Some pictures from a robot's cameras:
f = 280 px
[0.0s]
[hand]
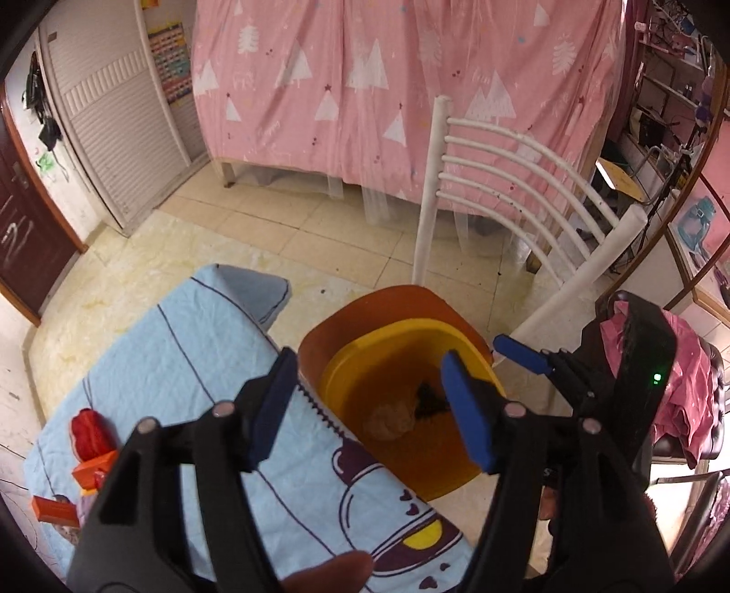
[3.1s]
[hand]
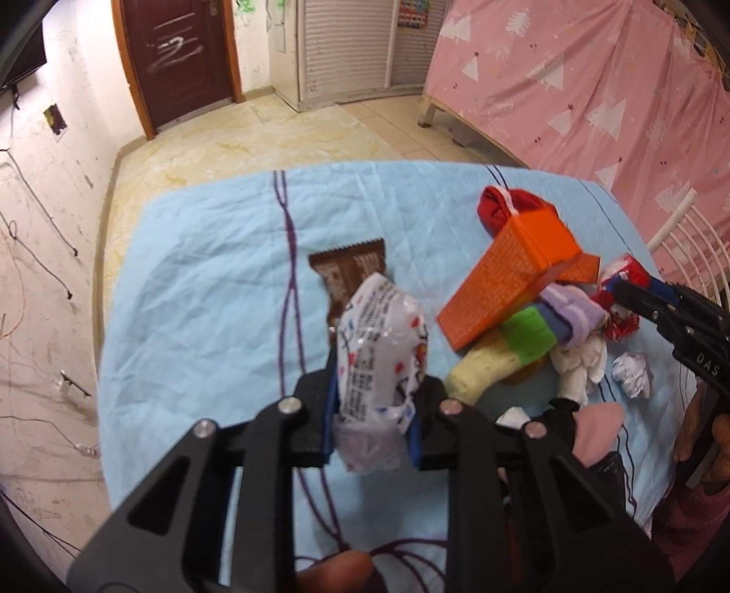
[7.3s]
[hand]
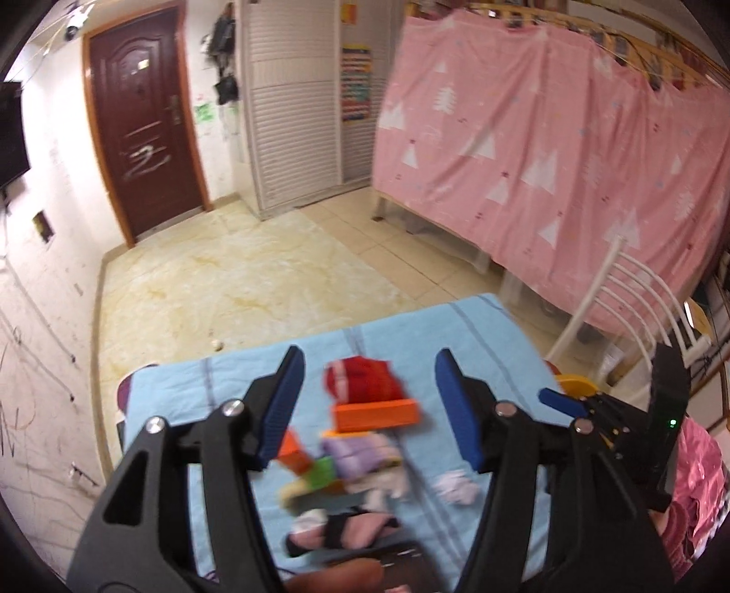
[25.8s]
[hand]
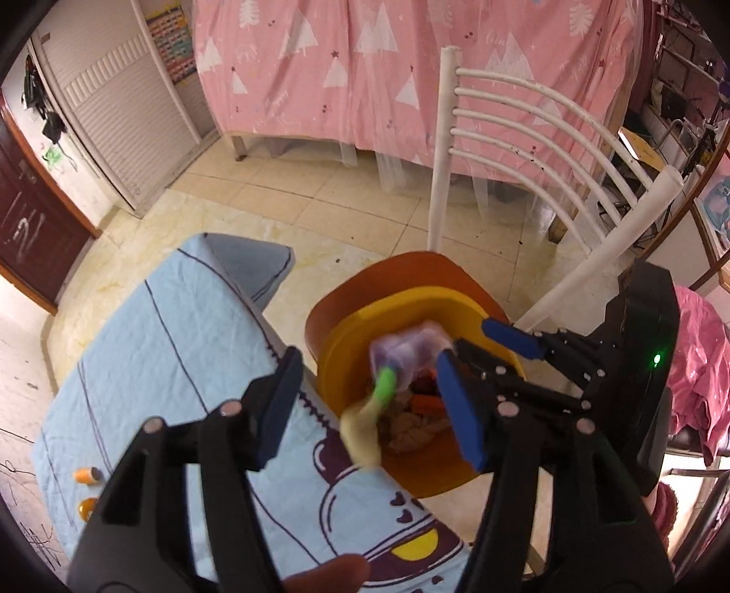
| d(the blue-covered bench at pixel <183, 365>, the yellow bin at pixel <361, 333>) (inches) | 8 |
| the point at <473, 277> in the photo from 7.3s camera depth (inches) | 65 |
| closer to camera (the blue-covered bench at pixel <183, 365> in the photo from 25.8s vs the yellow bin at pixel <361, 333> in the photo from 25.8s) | blue-covered bench |
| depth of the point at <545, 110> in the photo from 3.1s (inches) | 38 |
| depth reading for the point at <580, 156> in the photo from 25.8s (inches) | 28 |
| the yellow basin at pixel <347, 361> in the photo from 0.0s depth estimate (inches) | 14 |
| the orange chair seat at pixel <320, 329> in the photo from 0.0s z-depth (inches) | 25 |
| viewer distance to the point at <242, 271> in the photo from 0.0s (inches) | 15 |
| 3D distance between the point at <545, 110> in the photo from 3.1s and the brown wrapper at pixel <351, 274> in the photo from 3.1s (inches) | 58 |
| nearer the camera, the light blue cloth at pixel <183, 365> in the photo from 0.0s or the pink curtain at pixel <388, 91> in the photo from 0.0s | light blue cloth |
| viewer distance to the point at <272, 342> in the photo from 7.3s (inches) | 50 |
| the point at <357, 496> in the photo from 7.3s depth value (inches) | 9 |
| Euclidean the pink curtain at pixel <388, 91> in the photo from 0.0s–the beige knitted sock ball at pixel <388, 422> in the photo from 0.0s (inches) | 44 |
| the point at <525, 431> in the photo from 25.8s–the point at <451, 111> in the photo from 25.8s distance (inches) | 17 |
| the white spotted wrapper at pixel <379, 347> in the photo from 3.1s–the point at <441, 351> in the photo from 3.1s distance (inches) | 3 |
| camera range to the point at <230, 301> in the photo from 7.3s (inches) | 57 |
